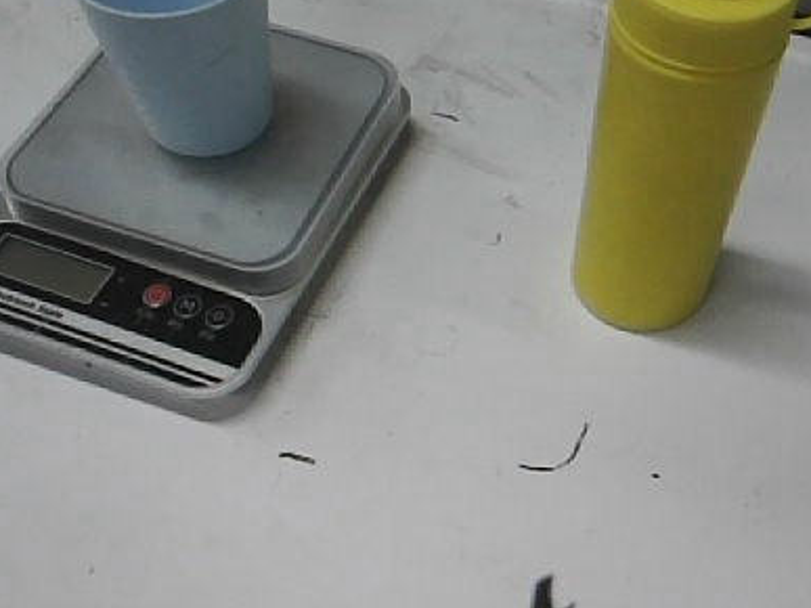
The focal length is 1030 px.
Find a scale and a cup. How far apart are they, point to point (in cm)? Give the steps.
Scale: pixel (177, 191), depth ~ 44.9 cm
Cup: pixel (177, 34), depth ~ 38.9 cm
Difference in the image plane ~ 5.0 cm
Depth difference = 44.9 - 38.9 = 6.0 cm
Straight-line distance = sqrt(difference in the image plane**2 + depth difference**2) = sqrt(5.0**2 + 6.0**2) = 7.8 cm
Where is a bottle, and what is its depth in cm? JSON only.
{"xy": [673, 135], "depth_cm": 36.5}
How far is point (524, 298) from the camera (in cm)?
47.4
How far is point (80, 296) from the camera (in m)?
0.436
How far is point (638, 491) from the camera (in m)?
0.423
